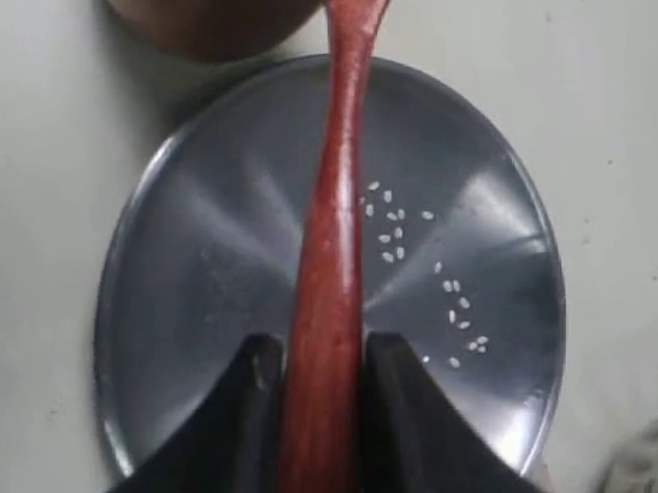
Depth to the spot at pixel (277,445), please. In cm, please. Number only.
10.1

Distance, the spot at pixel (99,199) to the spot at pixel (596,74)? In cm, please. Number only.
26.0

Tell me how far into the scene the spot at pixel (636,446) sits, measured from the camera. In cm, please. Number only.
32.3

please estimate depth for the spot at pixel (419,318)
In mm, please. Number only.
294

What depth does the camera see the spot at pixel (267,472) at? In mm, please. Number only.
92

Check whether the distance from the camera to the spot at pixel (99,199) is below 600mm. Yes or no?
Yes.

